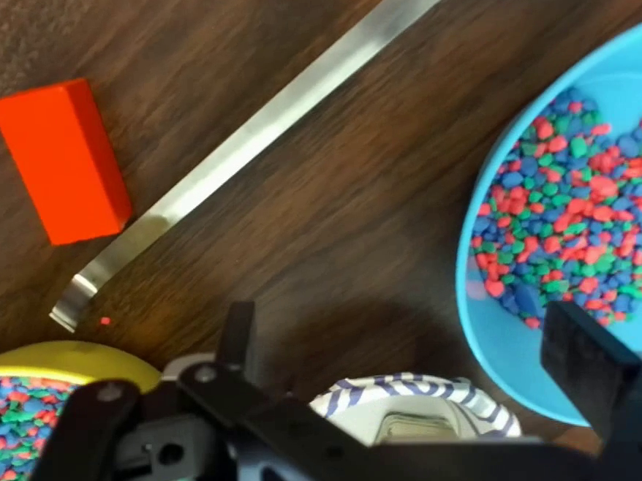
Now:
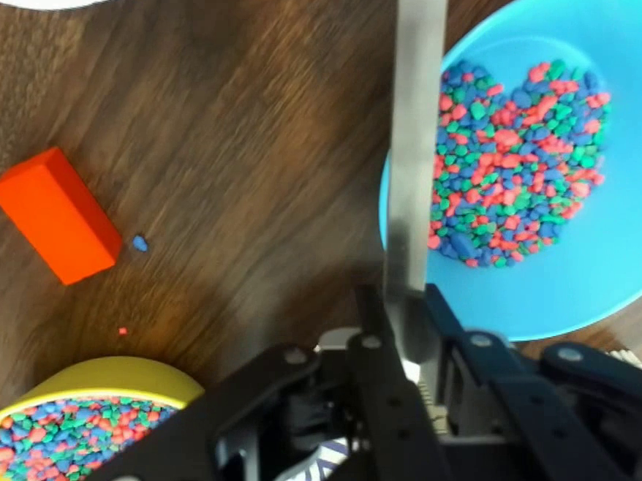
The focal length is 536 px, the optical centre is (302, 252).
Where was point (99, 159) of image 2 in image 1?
[131, 105]
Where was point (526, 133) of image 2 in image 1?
[625, 186]
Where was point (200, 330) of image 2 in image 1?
[197, 338]
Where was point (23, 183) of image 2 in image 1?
[35, 104]
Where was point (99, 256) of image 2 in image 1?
[104, 218]
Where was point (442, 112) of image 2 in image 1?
[537, 141]
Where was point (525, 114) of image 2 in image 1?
[627, 164]
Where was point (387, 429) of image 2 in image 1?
on the gripper
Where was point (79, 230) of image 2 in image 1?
[88, 179]
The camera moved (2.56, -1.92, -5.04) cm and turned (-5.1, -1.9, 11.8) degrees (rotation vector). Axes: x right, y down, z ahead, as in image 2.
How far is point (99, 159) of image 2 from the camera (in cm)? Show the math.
Same point in image 1: (131, 105)
Lens distortion: small
Without the rotation = (131, 105) rotated by (5.1, 1.9, -11.8) degrees = (115, 92)
Parallax in y = 92 - 159 = -67 px
Pixels from centre = 92 - 252 = -160 px
Depth = (focal length * move down - pixels from centre * move ahead) / parallax = (536 * (-1.92) - (-160) * (-5.04)) / (-67) = (-1029.12 - 806.4) / (-67) = -1835.52 / (-67) = 27.4 cm
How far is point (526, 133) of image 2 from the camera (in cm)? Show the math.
Same point in image 1: (625, 186)
Lens distortion: small
Without the rotation = (625, 186) rotated by (5.1, 1.9, -11.8) degrees = (630, 66)
Parallax in x = 630 - 526 = 104 px
Pixels from centre = 630 - 302 = 328 px
Depth = (focal length * move right - pixels from centre * move ahead) / parallax = (536 * 2.56 - 328 * (-5.04)) / 104 = (1372.16 - (-1653.12)) / 104 = 3025.28 / 104 = 29.1 cm
